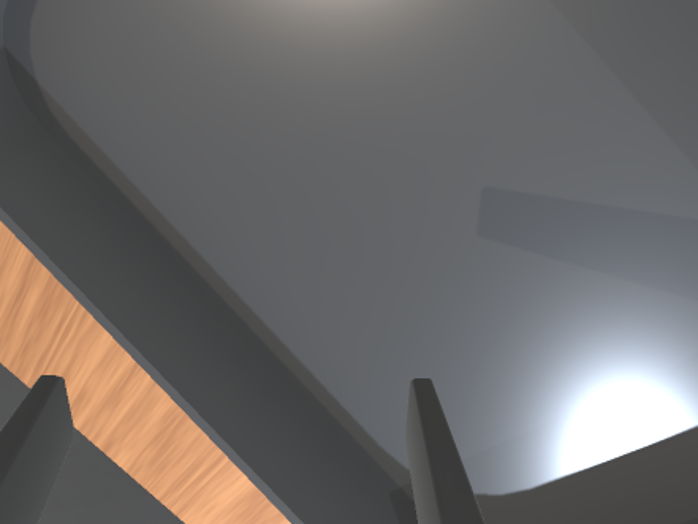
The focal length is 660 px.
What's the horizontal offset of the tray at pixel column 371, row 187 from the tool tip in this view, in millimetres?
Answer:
Right: 32 mm.
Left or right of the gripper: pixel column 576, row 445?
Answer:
Right.
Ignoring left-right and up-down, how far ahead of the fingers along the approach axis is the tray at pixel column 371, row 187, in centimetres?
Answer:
10.9 cm.
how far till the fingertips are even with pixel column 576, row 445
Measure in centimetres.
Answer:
7.8 cm.
